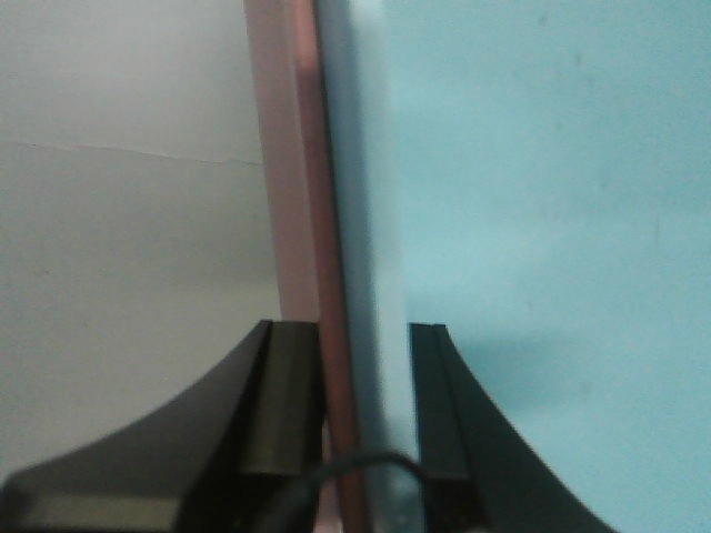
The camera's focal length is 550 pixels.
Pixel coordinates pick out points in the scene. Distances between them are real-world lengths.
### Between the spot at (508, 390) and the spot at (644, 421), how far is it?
5.4 cm

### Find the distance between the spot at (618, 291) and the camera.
20.3 cm

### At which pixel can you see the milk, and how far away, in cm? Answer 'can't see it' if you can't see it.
can't see it

